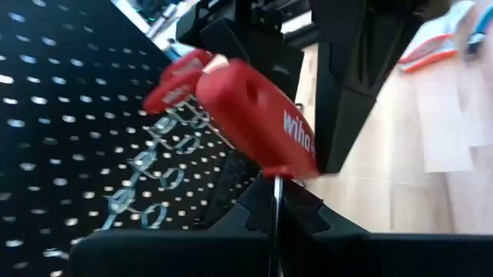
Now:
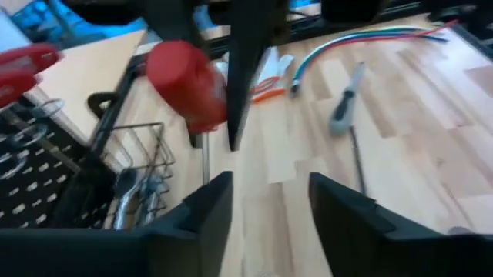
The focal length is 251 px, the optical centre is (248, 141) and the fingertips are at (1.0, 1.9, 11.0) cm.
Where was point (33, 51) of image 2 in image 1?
[199, 53]
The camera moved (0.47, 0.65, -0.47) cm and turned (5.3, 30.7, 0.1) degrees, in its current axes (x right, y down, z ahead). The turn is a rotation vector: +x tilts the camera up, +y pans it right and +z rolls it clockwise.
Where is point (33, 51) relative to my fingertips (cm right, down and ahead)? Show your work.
Match in image 1: (199, 53)
Lens distortion: small
Corrected for the turn = (199, 53) rotated by (-5.3, -30.7, -0.1) degrees = (29, 56)
Shift in y = 56 - 51 = 5 px, too small to triangulate
Depth by eye ≈ 22.9 cm
Right of the camera ≈ -20.0 cm
Down from the camera ≈ -8.4 cm
Offset = (right, down, depth) - fingertips = (-20.0, -8.4, 22.9) - (1.0, 1.9, 11.0) = (-21.0, -10.3, 11.9) cm
Is that point where the fingertips would close? no
